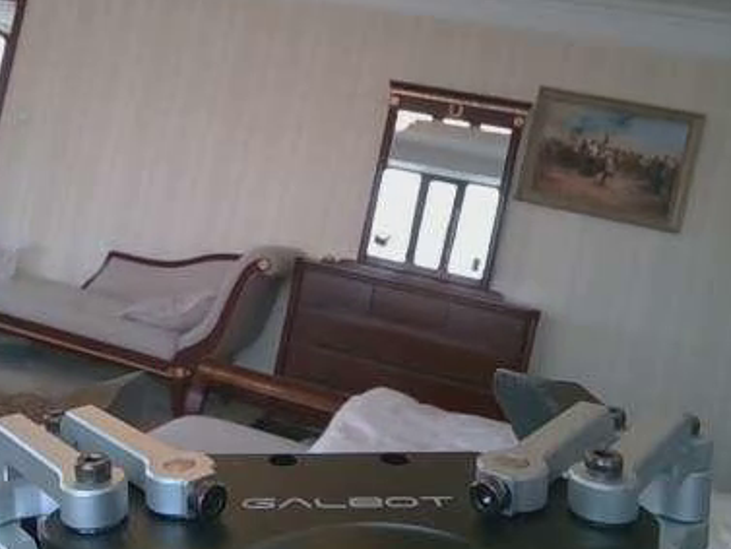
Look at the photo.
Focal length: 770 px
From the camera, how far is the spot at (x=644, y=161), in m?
3.974 m.
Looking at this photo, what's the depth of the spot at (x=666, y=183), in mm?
3968 mm.
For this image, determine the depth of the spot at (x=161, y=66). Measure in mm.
4189 mm.
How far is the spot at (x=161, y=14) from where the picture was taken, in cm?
417.3 cm.
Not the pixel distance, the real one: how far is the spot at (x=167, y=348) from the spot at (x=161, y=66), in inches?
66.0 in.
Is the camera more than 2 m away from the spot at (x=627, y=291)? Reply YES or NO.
YES.
